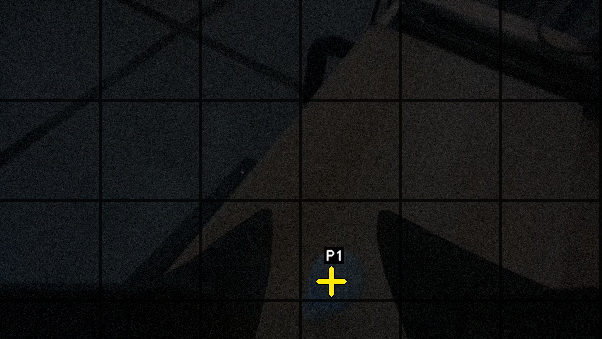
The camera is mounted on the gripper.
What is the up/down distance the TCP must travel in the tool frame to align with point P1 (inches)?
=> 0.6 inches down.
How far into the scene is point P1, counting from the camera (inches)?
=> 4.0 inches.
